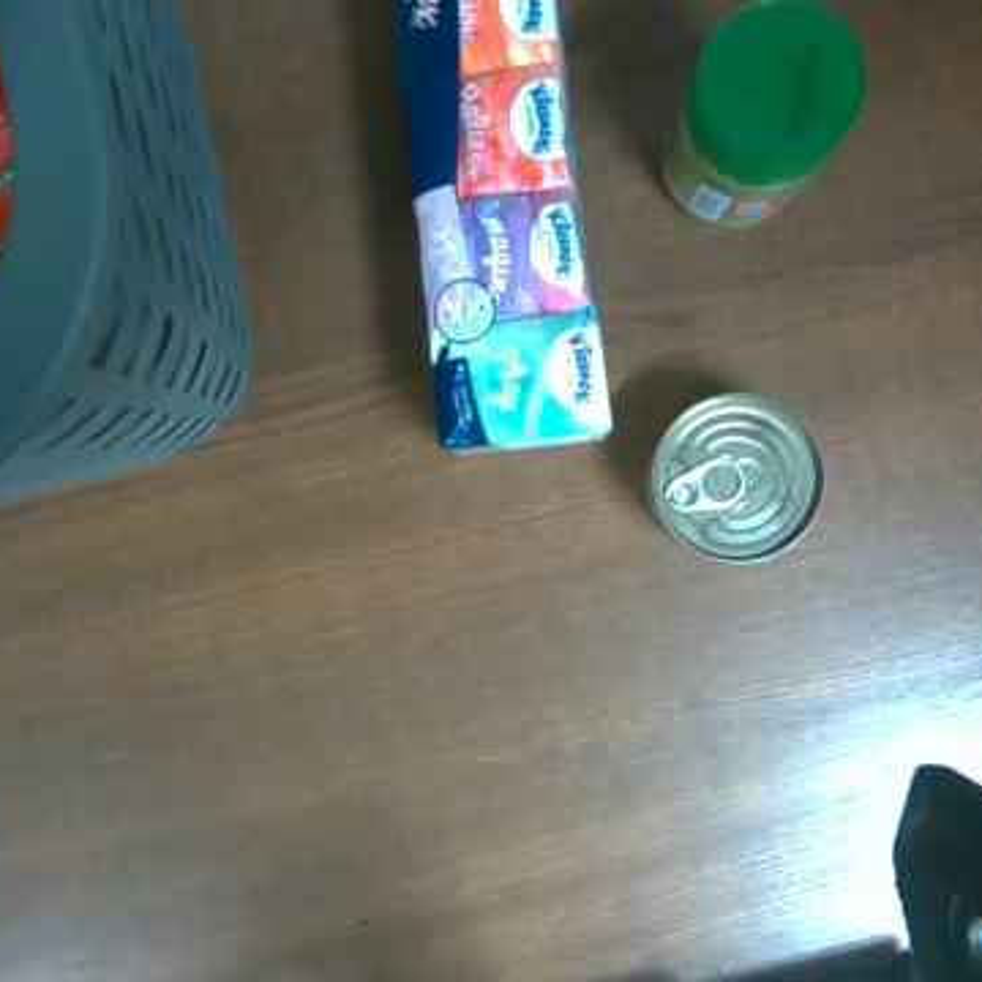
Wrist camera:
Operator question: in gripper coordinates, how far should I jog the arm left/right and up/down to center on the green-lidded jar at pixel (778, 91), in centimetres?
12.8 centimetres to the right, 7.0 centimetres up

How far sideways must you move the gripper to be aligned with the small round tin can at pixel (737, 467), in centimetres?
12.7 centimetres to the right

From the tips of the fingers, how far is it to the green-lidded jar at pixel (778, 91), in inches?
approx. 13.5 inches

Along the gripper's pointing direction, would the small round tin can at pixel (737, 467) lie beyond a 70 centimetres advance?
no

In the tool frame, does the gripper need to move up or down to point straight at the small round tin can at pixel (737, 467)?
down

